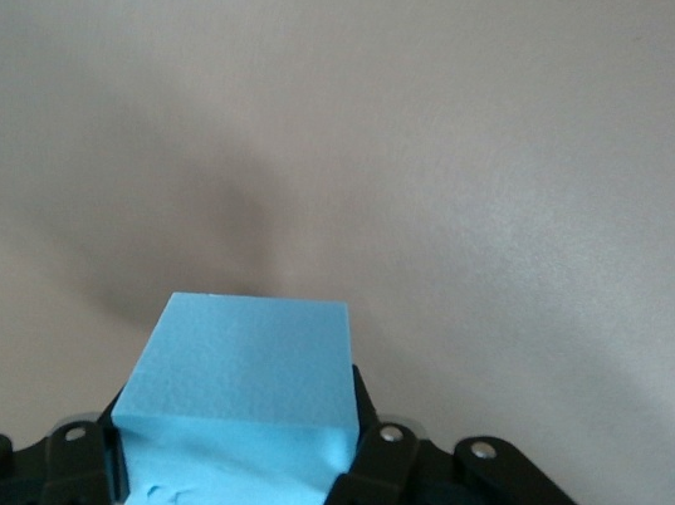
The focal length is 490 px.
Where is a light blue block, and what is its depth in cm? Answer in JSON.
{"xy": [236, 413], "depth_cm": 11.2}
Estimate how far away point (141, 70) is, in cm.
20.3
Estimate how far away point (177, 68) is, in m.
0.202
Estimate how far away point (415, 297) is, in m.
0.224
